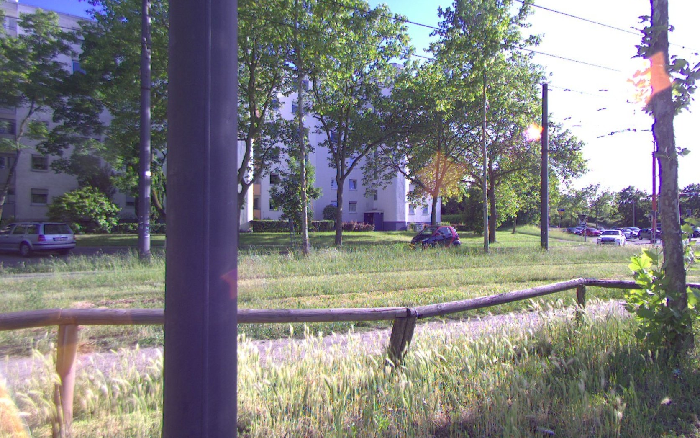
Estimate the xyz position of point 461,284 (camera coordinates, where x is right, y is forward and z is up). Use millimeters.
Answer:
(2416, 8847, -1357)

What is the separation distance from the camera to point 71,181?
3701 centimetres

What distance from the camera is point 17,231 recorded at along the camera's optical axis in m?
18.0

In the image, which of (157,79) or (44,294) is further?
(44,294)

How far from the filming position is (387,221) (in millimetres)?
51668

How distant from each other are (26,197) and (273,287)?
37186 millimetres

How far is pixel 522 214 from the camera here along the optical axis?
214 ft

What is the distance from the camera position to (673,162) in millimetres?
4191

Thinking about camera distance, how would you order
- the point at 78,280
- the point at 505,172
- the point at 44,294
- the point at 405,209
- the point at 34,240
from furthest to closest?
1. the point at 405,209
2. the point at 505,172
3. the point at 34,240
4. the point at 78,280
5. the point at 44,294

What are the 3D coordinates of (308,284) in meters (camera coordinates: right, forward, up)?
(-0.86, 8.72, -1.33)

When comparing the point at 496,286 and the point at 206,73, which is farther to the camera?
the point at 496,286

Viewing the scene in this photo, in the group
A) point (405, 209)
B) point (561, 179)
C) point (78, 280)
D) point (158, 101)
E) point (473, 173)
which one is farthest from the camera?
point (405, 209)

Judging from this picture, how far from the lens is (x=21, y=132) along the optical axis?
2969cm

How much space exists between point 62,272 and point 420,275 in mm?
8275

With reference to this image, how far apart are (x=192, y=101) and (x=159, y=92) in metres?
0.14

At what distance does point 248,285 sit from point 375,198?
46350 mm

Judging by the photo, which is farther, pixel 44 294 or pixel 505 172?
pixel 505 172

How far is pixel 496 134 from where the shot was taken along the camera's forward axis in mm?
31759

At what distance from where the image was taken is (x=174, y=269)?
34.3 feet

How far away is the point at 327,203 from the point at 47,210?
26371mm

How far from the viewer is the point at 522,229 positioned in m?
58.4

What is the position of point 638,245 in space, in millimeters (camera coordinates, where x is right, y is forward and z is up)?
(3027, 4216, -266)

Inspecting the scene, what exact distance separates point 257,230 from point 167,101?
35208mm
